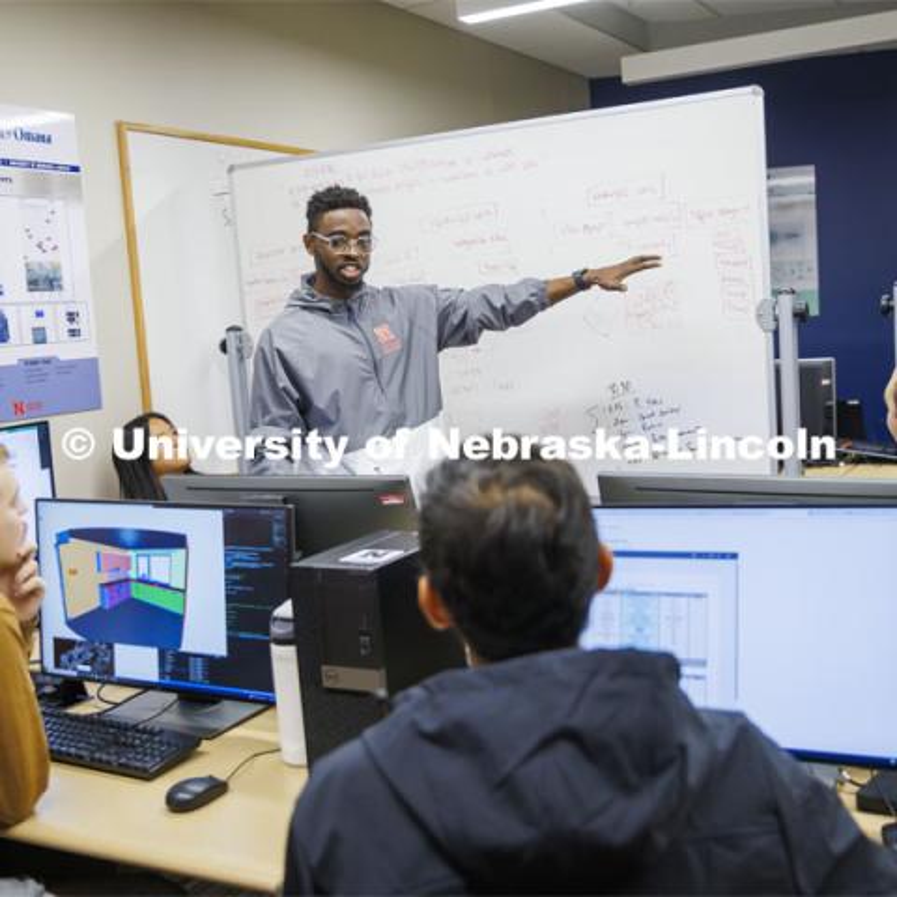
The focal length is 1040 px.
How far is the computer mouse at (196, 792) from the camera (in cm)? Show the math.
Edge pixels: (165, 802), (228, 783)
Actual span ≈ 9.8 cm
Apparent span = √((228 - 165)² + (802 - 783)²) = 66 px
Distance from the camera = focal length · actual span / apparent span = 1040 · 9.8 / 66 = 154.4 cm
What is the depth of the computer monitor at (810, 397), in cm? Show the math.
Edge pixels: (811, 358), (811, 436)
Actual span ≈ 30.9 cm
Apparent span = 436 - 358 = 78 px
Distance from the camera = focal length · actual span / apparent span = 1040 · 30.9 / 78 = 412.0 cm
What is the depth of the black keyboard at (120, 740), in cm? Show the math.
Edge pixels: (42, 718), (196, 750)
Actual span ≈ 26.2 cm
Apparent span = √((196 - 42)² + (750 - 718)²) = 157 px
Distance from the camera = focal length · actual span / apparent span = 1040 · 26.2 / 157 = 173.6 cm
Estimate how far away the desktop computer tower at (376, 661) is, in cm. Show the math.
Edge pixels: (306, 558), (373, 723)
Actual span ≈ 26.1 cm
Apparent span = √((373 - 306)² + (723 - 558)²) = 178 px
Distance from the camera = focal length · actual span / apparent span = 1040 · 26.1 / 178 = 152.5 cm
